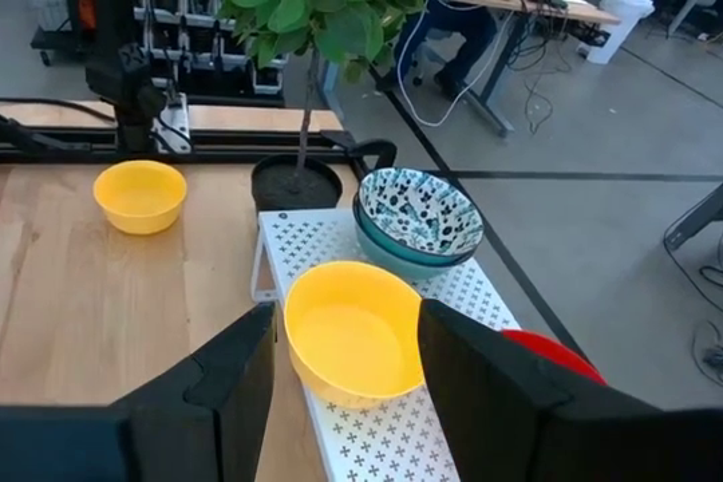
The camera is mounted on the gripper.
In the direction the gripper is pointing, how far off is the speckled bowl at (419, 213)? Use centimetres. Leave out the unit.

33.4

which way to nudge the arm for the speckled bowl, left or right

right

